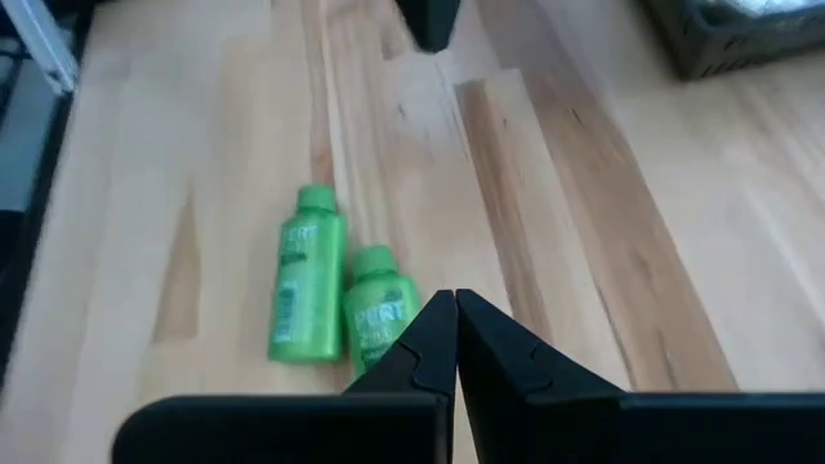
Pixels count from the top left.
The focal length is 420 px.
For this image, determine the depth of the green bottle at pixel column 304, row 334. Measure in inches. 8.1in
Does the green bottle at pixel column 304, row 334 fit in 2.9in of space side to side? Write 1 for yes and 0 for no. 1
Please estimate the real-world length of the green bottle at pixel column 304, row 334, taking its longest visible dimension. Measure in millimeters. 98mm
